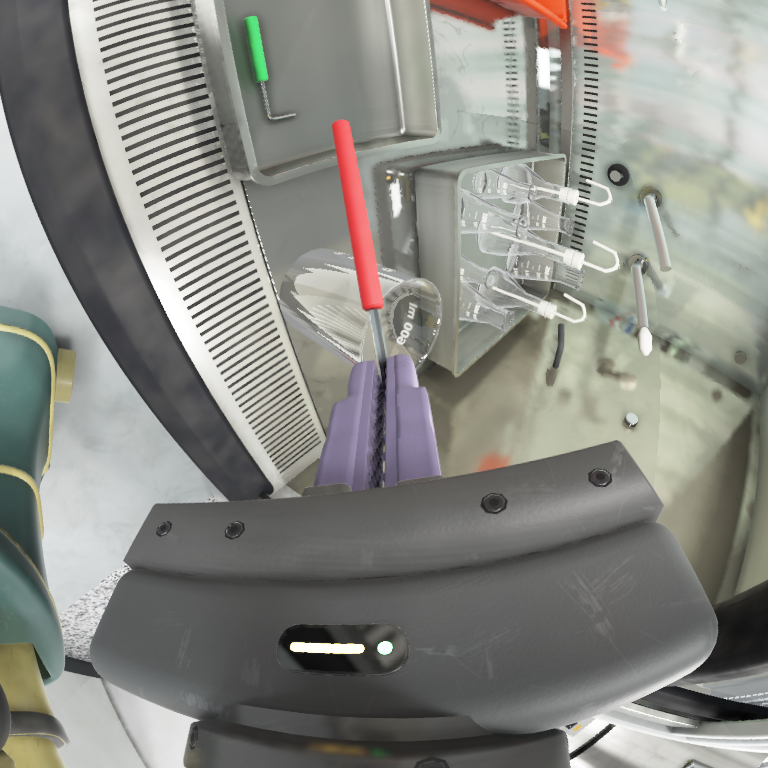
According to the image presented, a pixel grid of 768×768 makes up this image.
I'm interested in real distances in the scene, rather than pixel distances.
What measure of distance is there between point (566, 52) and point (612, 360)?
0.59m

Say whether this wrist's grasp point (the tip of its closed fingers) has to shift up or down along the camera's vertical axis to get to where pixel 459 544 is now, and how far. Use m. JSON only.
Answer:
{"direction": "down", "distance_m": 0.028}

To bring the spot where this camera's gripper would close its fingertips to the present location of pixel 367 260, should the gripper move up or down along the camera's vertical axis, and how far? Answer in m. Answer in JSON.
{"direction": "up", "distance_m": 0.052}

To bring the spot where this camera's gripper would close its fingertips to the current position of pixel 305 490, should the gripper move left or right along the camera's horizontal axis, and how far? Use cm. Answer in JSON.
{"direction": "left", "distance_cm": 2.0}

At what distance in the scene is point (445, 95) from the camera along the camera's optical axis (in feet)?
1.05

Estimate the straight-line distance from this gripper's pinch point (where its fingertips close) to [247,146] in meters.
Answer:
0.18

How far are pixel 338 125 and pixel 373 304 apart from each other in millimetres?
104

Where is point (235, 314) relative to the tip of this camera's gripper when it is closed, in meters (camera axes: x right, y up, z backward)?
(-0.136, 0.061, -0.144)

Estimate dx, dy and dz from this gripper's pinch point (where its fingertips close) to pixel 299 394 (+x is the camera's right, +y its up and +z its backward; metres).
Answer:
(-0.099, -0.015, -0.250)

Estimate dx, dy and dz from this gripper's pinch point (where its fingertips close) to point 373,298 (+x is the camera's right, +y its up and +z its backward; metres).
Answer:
(-0.005, 0.034, 0.004)

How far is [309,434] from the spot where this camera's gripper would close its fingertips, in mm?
319

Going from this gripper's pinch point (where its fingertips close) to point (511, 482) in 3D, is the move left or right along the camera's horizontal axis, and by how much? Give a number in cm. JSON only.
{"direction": "right", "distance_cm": 2.3}

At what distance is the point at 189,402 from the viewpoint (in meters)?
0.28

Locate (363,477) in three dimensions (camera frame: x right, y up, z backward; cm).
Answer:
(-0.5, -2.4, -8.8)

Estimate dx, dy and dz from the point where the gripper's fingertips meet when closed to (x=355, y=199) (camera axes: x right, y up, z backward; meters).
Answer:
(-0.014, 0.084, 0.003)

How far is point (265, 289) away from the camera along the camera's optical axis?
30.8 cm

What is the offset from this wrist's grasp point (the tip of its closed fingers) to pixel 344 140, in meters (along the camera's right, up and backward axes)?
(-0.021, 0.122, 0.003)

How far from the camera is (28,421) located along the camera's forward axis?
43.9 cm

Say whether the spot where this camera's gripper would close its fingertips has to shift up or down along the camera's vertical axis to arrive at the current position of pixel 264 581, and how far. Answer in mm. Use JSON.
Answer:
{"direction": "down", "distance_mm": 38}
